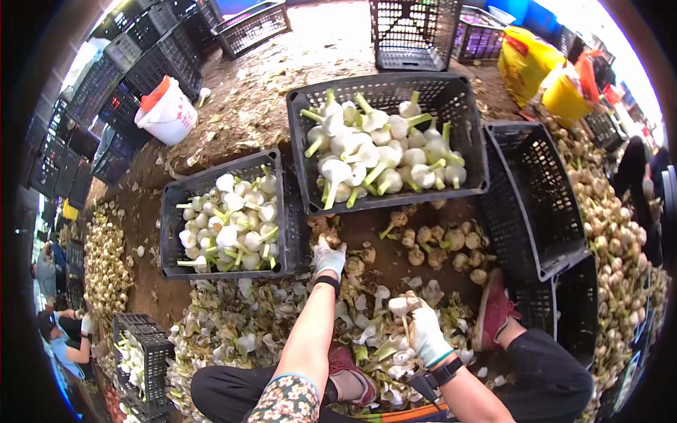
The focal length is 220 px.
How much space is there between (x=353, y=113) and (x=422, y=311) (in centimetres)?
49.3

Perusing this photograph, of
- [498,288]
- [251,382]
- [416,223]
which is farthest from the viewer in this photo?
[416,223]

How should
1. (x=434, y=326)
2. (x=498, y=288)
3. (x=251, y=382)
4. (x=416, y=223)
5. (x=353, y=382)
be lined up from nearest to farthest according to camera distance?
(x=251, y=382) < (x=434, y=326) < (x=353, y=382) < (x=498, y=288) < (x=416, y=223)

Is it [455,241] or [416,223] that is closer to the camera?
[455,241]

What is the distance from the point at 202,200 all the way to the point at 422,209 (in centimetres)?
82.3

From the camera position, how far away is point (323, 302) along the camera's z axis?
41.3 cm

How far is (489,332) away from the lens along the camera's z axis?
1.483ft

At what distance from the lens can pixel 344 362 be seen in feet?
1.592

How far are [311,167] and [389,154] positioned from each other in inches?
8.15

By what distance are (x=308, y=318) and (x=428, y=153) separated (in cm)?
46.2

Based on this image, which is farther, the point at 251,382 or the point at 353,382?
the point at 353,382

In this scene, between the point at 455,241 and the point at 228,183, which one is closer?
the point at 228,183

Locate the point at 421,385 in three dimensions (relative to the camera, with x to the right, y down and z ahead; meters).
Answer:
(0.135, 0.300, 0.295)

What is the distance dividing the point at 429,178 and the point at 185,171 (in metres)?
0.852

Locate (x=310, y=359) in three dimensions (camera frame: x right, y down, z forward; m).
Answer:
(-0.056, 0.212, 0.281)

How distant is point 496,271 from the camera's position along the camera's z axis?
506 mm

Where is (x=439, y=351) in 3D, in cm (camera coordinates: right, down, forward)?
(16.9, 23.9, 31.9)

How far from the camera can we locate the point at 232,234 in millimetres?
473

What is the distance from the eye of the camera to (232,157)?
26.80 inches

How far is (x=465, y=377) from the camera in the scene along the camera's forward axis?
0.847 ft

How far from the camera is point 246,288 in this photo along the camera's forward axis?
23.02 inches

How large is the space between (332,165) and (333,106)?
174 millimetres

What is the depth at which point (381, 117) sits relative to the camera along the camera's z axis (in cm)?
50.3
